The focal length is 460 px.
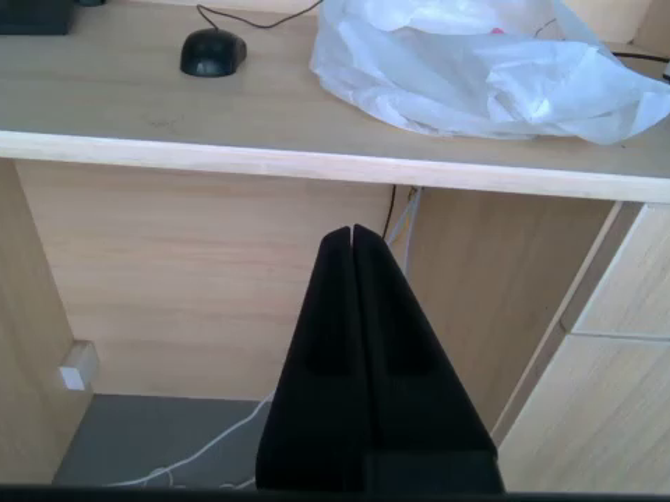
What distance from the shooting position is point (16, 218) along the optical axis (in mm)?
823

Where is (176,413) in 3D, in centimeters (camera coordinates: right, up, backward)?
(-41.1, -42.2, -115.8)

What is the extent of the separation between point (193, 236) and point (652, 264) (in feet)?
2.56

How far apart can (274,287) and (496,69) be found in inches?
31.96

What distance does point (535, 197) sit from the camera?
447mm

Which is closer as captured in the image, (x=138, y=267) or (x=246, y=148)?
(x=246, y=148)

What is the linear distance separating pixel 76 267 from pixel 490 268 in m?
0.84

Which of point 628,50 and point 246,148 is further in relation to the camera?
point 628,50

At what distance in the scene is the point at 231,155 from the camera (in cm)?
27.9

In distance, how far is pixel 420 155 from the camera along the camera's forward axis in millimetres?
296

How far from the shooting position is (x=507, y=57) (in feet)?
0.81

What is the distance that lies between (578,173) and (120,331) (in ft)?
3.42

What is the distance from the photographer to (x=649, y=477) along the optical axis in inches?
20.94

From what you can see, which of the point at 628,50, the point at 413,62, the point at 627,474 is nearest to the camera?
the point at 413,62

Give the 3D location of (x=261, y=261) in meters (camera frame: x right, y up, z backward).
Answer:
(-0.155, -0.022, -0.962)

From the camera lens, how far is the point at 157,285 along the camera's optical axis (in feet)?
3.24

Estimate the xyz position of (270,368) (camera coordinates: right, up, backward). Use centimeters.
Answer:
(-16.6, -30.3, -116.1)

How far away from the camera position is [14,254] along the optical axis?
823mm

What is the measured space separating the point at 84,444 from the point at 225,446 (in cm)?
34.3

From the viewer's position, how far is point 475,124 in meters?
0.31

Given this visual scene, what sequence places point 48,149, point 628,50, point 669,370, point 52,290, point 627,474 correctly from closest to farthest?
point 48,149
point 669,370
point 627,474
point 628,50
point 52,290

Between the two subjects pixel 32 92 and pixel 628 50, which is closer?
pixel 32 92

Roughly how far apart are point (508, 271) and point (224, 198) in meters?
0.56
